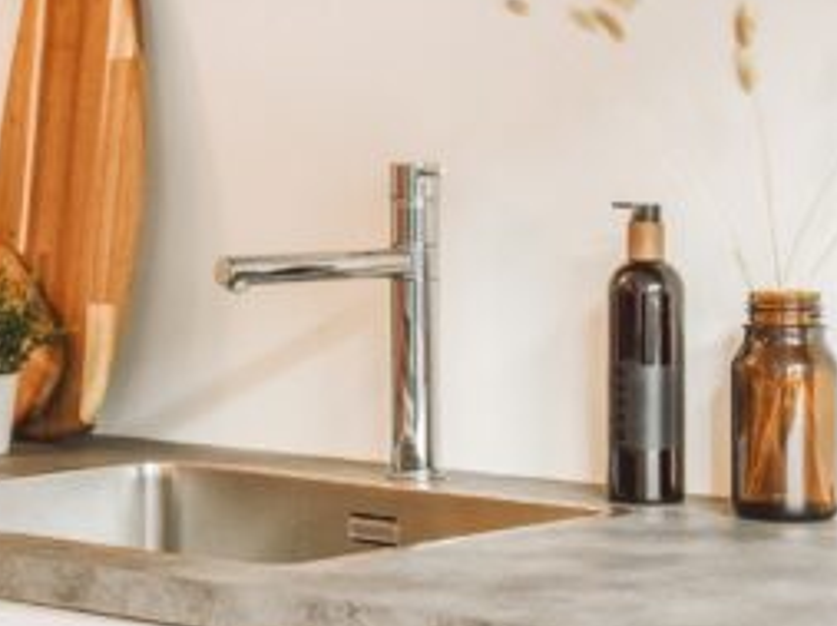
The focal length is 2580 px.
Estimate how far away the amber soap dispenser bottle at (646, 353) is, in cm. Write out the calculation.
Edge pixels: (646, 201), (645, 505)
True size ~ 24.7 cm
Size in pixels = sqrt((646 - 645)**2 + (505 - 201)**2) = 304 px
Depth = focal length * true size / size in pixels = 2580 * 24.7 / 304 = 209.6 cm
